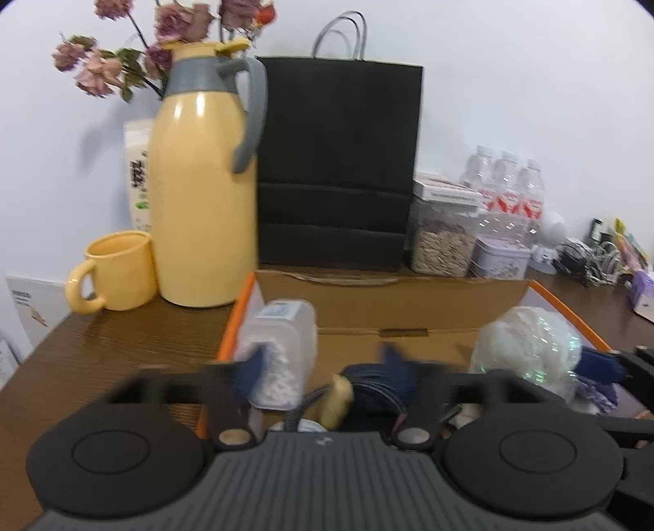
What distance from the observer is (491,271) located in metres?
0.470

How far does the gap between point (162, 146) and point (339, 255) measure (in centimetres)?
30.3

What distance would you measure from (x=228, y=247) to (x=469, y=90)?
1.696ft

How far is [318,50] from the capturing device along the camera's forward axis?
1.442 ft

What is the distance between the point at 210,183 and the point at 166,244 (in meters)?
0.090

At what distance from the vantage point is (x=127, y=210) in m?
0.557

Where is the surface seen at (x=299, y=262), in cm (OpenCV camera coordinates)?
(-4.3, -1.7, 48.4)

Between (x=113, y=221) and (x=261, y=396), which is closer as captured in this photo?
(x=261, y=396)

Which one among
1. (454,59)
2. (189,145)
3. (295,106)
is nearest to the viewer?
(189,145)

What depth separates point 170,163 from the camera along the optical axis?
0.921 ft

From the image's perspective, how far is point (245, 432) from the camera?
61 millimetres

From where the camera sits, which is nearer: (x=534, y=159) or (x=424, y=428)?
(x=424, y=428)

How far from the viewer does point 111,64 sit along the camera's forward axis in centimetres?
25.7

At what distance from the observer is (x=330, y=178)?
43.7 centimetres

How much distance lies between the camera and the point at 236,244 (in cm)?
34.7

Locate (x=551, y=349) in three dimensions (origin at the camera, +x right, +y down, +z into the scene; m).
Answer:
(0.113, 0.038, 0.119)

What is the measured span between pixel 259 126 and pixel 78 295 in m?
0.277

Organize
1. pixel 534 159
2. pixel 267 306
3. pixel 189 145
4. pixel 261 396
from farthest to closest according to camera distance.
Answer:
pixel 534 159 → pixel 189 145 → pixel 267 306 → pixel 261 396

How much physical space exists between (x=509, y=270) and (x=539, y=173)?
0.765ft

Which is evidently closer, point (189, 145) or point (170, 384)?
point (170, 384)

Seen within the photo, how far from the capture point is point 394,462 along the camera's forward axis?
51 millimetres

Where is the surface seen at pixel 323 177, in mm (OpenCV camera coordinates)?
(-4, -141, 438)

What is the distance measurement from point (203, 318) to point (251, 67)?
0.910 ft
